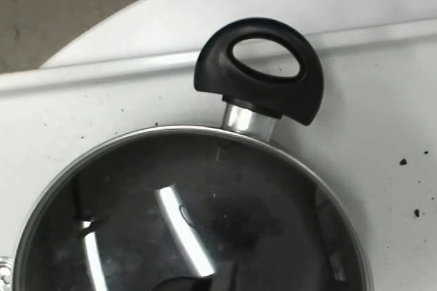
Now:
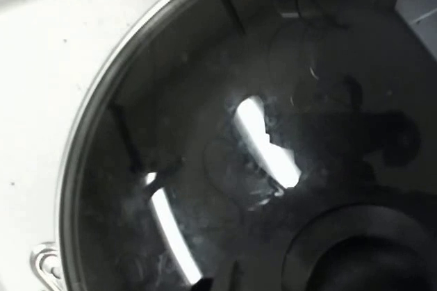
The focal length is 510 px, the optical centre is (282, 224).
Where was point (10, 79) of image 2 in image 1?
[2, 142]
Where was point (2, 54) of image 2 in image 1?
[0, 125]
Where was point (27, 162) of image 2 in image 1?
[2, 199]
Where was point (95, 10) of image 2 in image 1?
[70, 111]
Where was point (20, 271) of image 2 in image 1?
out of view
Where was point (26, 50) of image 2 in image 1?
[17, 126]
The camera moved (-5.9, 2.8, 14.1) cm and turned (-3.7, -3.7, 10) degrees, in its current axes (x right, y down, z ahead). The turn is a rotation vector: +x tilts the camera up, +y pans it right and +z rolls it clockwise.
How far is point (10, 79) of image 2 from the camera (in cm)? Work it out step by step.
Same point in image 1: (2, 142)
Lens distortion: small
Without the rotation = (2, 142) rotated by (3.7, 3.7, -10) degrees = (29, 157)
Parallax in y = 157 - 79 = 78 px
Pixels from centre = 157 - 224 = -67 px
Depth = (focal length · move down - pixels from centre · move ahead) / parallax = (510 · 2.8 - (-67) · 14.1) / 78 = (1428 - (-944.7)) / 78 = 2372.7 / 78 = 30.4 cm
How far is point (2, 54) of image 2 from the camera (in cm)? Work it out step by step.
Same point in image 1: (0, 125)
Lens distortion: small
Without the rotation = (0, 125) rotated by (3.7, 3.7, -10) degrees = (23, 141)
Parallax in y = 141 - 54 = 87 px
Pixels from centre = 141 - 224 = -83 px
Depth = (focal length · move down - pixels from centre · move ahead) / parallax = (510 · 2.8 - (-83) · 14.1) / 87 = (1428 - (-1170.3)) / 87 = 2598.3 / 87 = 29.9 cm
